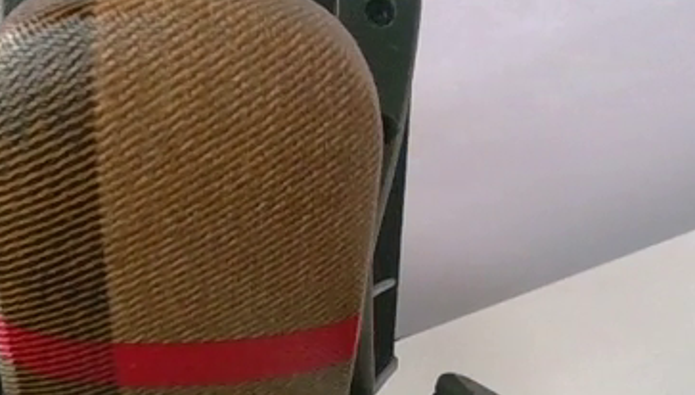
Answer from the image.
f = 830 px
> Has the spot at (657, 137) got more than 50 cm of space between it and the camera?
yes
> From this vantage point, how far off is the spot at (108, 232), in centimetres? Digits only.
10.8
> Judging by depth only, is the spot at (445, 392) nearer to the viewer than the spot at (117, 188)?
no
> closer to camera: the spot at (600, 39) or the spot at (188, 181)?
spot at (188, 181)
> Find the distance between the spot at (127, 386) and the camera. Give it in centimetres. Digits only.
12.1
